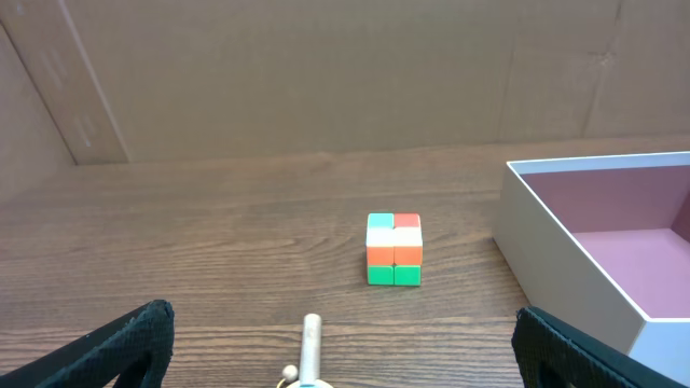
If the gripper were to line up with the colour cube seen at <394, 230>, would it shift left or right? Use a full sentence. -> To grasp the colour cube seen at <394, 230>, the jaws have to slide right.
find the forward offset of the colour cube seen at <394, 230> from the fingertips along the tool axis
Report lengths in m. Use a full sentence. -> The along-axis distance from the fingertips to the colour cube seen at <394, 230> works out to 0.204 metres.
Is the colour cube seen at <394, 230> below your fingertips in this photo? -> No.
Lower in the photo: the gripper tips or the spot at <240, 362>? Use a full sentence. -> The spot at <240, 362> is lower in the photo.
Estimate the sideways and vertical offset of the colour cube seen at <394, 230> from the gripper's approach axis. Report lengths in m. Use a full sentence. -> It's 0.043 metres right and 0.098 metres down in the gripper's frame.
